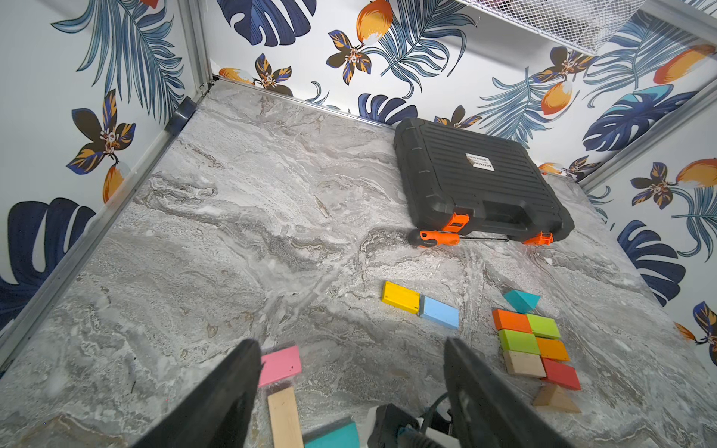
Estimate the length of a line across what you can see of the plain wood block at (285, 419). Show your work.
Physical size: about 3.1 cm
Edges: (270, 422), (298, 417)
Size in pixels = sqrt((298 - 270)^2 + (422 - 417)^2) = 28 px
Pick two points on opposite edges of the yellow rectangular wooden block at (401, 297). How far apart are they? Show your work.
Physical size: about 6.2 cm
Edges: (383, 291), (420, 304)
Size in pixels = sqrt((420 - 383)^2 + (304 - 291)^2) = 39 px
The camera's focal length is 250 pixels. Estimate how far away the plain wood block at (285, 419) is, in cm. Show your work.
Depth = focal length * physical size / size in pixels = 250 * 3.1 / 28 = 27.7 cm
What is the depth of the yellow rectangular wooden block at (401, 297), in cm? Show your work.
Depth = focal length * physical size / size in pixels = 250 * 6.2 / 39 = 39.7 cm
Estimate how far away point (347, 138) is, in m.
0.619
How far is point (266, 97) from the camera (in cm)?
62.3
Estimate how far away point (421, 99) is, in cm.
68.2
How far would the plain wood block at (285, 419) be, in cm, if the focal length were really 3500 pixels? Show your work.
Depth = focal length * physical size / size in pixels = 3500 * 3.1 / 28 = 387.5 cm
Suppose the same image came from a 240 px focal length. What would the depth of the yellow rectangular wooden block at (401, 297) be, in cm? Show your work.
Depth = focal length * physical size / size in pixels = 240 * 6.2 / 39 = 38.2 cm
